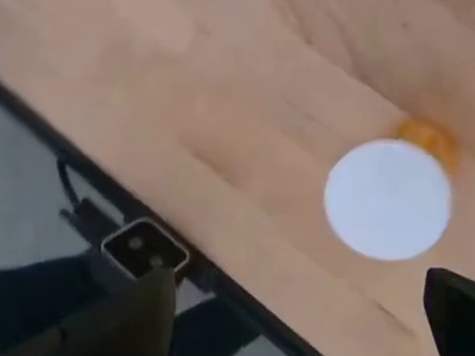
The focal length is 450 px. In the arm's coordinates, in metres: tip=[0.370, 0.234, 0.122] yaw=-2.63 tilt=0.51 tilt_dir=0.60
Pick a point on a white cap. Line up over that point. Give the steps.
White cap: pixel (387, 190)
Where the gripper would land: (378, 200)
Offset right in the picture ≈ 0.002 m
Offset up in the picture ≈ 0.003 m
Picture right, in the arm's axes = (cos(yaw), sin(yaw)) = (cos(-2.63), sin(-2.63)) = (-0.872, -0.490)
Picture up, in the arm's axes = (-sin(yaw), cos(yaw)) = (0.490, -0.872)
Move = offset right * picture right + offset up * picture up = 0.002 * (-0.872, -0.490) + 0.003 * (0.490, -0.872) = (0.000, -0.004) m
New position = tip + move = (0.370, 0.234) + (0.000, -0.004) = (0.370, 0.230) m
Length of the move = sqrt(0.000^2 + (-0.004)^2) = 0.004 m
Already lined up (within 0.02 m)? 0.004 < 0.02, so yes
